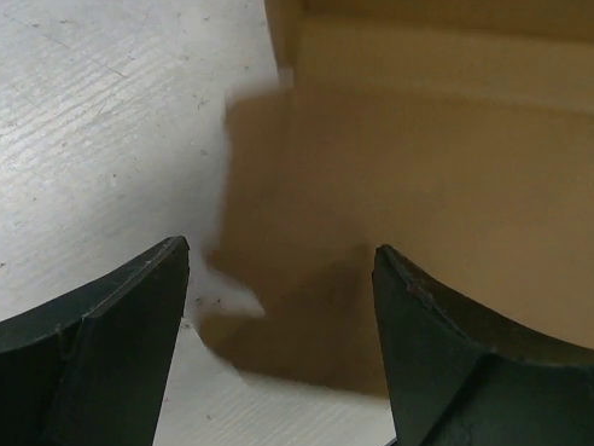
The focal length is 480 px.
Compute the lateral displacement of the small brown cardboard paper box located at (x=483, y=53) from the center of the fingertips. 8.1 cm right
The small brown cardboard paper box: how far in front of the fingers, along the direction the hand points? around 8.8 cm
